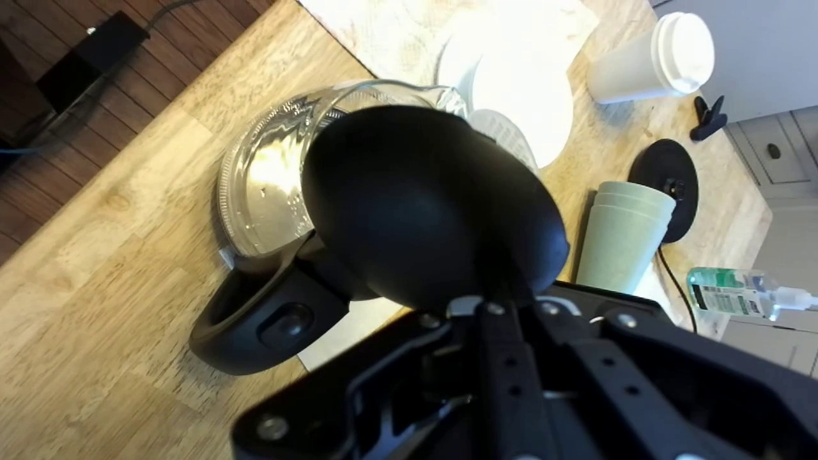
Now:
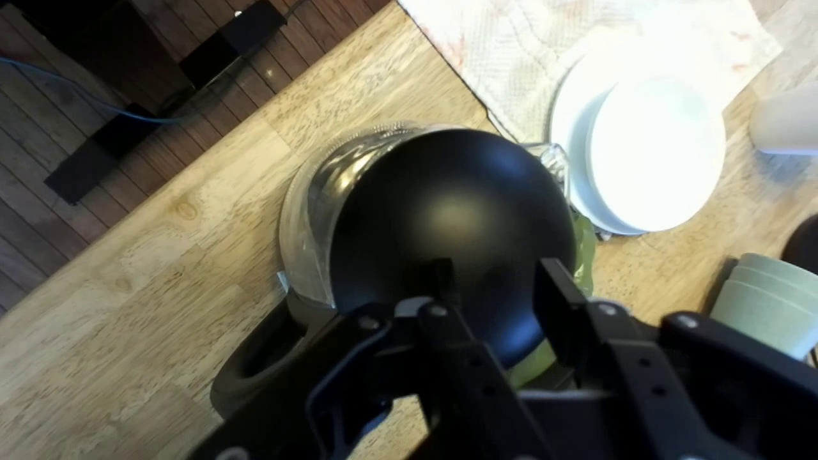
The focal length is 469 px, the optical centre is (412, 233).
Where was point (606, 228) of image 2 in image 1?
hidden
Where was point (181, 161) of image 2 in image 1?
[49, 195]
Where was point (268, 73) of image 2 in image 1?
[135, 90]
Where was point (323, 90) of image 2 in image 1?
[234, 77]
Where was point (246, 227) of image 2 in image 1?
[181, 211]
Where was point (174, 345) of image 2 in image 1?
[126, 335]
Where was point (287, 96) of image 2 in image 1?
[201, 86]
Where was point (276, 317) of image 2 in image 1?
[231, 283]
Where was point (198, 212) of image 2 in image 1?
[131, 202]
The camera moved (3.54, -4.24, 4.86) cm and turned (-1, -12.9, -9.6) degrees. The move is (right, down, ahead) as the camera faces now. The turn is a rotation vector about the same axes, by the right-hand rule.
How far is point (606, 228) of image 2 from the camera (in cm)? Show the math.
In image 1: hidden, so can't triangulate
Estimated depth ≈ 41.8 cm
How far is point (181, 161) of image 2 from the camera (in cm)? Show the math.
In image 1: (49, 195)
Lens distortion: small
Without the rotation = (49, 195) rotated by (1, 12.9, 9.6) degrees = (204, 148)
Disparity in x = 204 - 181 = 23 px
Pixels from centre = 204 - 412 = -208 px
Depth = (focal length * move right - pixels from centre * move ahead) / disparity = (469 * 3.54 - (-208) * 4.86) / 23 = (1660.26 - (-1010.88)) / 23 = 2671.14 / 23 = 116.1 cm
